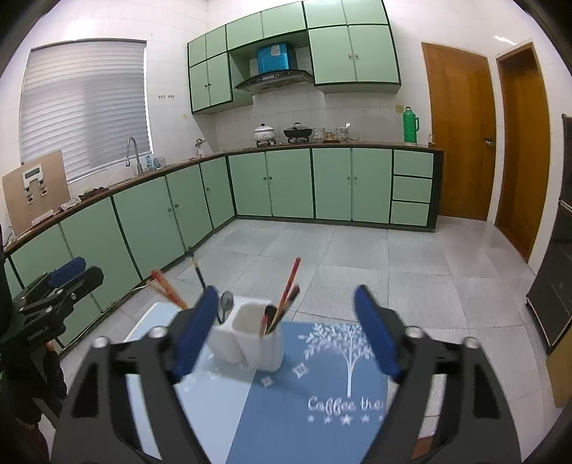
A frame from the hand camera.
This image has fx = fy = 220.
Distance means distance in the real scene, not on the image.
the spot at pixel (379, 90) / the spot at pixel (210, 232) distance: 2.21 meters
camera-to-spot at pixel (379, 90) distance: 1.70 meters
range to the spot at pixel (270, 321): 0.33 meters
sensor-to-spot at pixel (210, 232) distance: 2.05 meters
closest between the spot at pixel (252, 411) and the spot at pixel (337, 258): The spot at pixel (252, 411)
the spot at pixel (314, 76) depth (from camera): 1.59 meters
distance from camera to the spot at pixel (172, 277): 1.50 meters
